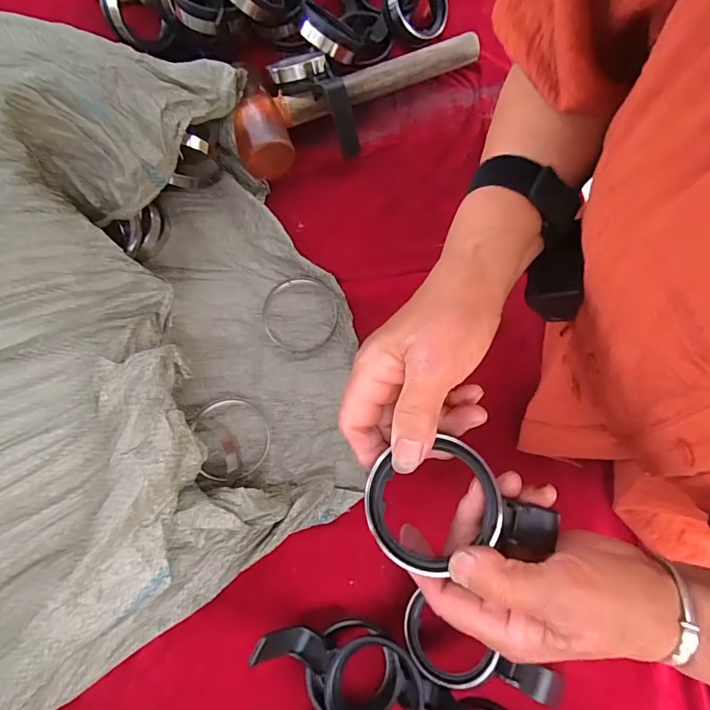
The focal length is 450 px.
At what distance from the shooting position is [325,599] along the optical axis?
15.14 inches

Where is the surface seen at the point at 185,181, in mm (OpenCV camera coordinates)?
(-183, -186, 483)

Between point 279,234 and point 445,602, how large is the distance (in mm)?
347

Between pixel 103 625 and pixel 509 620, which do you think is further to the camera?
pixel 103 625

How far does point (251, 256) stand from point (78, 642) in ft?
1.104

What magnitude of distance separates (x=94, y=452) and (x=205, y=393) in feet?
0.374

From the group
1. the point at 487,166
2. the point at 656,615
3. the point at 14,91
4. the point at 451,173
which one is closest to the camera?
the point at 656,615

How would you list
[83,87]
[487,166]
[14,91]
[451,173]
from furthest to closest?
[451,173] → [83,87] → [14,91] → [487,166]

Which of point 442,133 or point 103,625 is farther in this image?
point 442,133

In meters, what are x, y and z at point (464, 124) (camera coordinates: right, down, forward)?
(0.121, -0.257, 0.503)

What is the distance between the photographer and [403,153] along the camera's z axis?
0.491m

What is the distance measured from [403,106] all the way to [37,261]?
39.8 cm

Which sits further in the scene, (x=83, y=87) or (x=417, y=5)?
(x=417, y=5)

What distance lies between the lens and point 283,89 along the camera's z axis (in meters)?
0.461

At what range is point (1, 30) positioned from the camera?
1.338 feet

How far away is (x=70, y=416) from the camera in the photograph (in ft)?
1.102

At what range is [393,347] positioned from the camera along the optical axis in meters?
0.241

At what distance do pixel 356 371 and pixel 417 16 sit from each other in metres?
0.507

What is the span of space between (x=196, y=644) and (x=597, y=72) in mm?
476

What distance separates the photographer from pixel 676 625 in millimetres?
205

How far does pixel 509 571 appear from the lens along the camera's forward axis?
21.4 centimetres

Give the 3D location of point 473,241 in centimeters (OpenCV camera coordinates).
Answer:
(6.5, -6.3, 25.0)

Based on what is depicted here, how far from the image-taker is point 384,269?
1.523 ft
